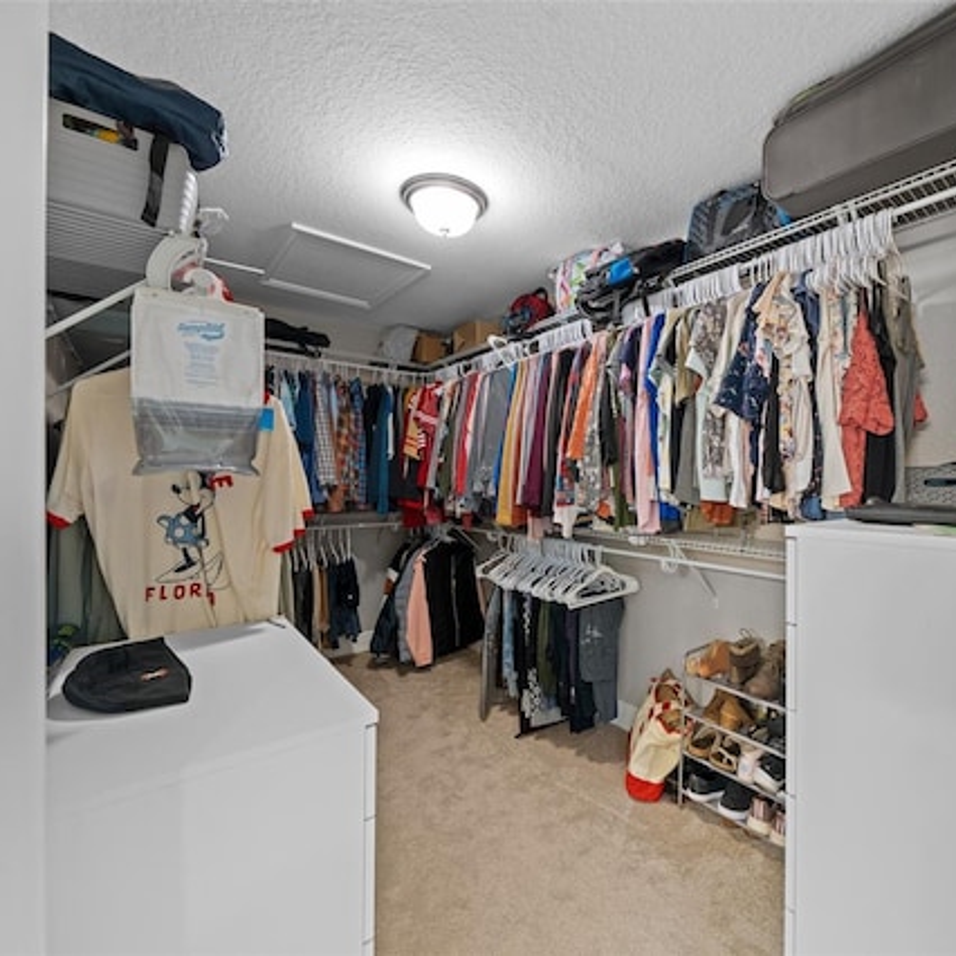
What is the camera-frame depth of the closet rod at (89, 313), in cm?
94.0
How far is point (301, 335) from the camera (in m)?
2.975
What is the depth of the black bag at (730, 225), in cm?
189.2
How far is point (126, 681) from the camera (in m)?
0.870
